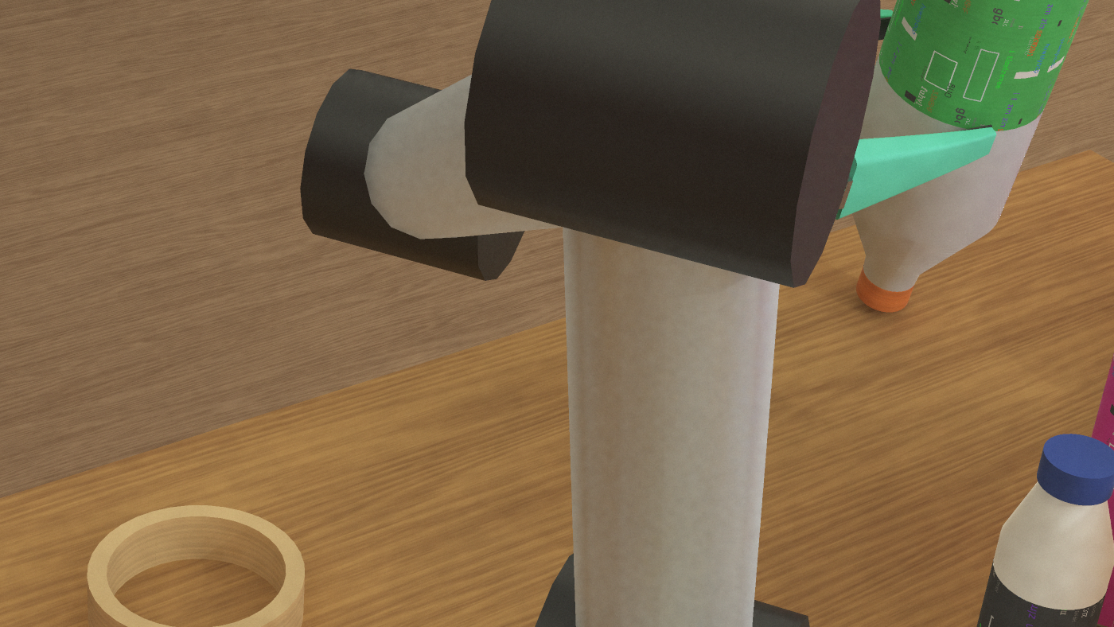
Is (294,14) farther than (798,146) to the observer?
Yes

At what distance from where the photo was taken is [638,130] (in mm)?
530

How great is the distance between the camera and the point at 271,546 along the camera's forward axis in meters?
0.970

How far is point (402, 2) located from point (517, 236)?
214.6 cm

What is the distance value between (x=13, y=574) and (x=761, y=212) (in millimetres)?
546

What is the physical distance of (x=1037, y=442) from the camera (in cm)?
113.5

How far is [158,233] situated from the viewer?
2516 millimetres

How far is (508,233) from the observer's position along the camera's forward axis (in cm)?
100.3

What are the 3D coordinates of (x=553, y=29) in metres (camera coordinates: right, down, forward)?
(-0.001, -0.069, 0.534)

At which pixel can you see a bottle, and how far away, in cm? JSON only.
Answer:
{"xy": [1056, 542], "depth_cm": 86.6}

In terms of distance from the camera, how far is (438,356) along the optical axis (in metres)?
2.353

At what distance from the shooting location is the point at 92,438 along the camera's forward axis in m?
2.171

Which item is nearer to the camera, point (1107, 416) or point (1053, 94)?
point (1107, 416)

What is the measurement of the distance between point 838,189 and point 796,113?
2.58 inches

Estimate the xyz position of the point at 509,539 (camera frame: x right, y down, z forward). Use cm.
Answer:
(-2.2, 10.5, 102.5)

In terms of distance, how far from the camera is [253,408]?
2240 millimetres

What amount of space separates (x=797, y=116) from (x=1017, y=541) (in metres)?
0.405

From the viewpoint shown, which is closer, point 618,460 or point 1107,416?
point 618,460
